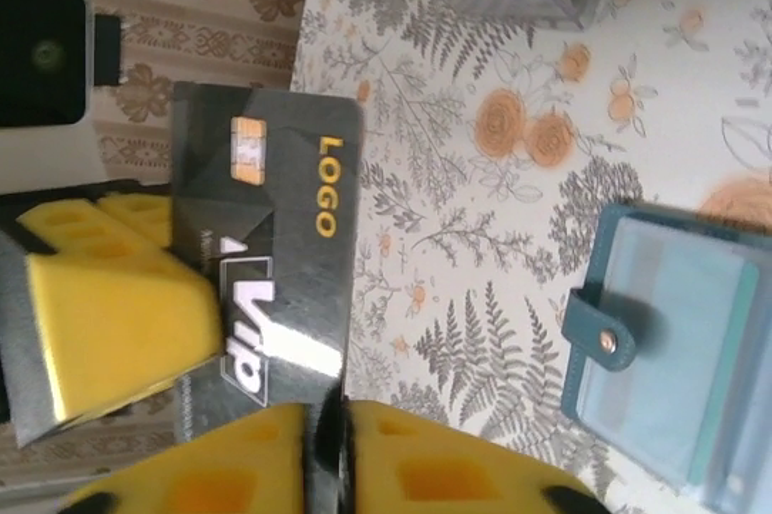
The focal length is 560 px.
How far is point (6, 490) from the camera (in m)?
0.687
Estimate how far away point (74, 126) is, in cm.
17.1
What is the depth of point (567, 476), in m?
0.065
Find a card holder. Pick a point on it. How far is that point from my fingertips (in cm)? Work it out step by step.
Where the fingertips would meet: at (327, 426), depth ≈ 9.3 cm
Card holder: at (668, 315), depth ≈ 21.5 cm
Ahead = object depth − fingertip depth = 21.5 − 9.3 = 12.2 cm
Right of the fingertips ≈ 13.5 cm
Down from the fingertips ≈ 0.4 cm
Distance = √(ahead² + right² + down²) = √(12.2² + 13.5² + 0.4²) = 18.2 cm
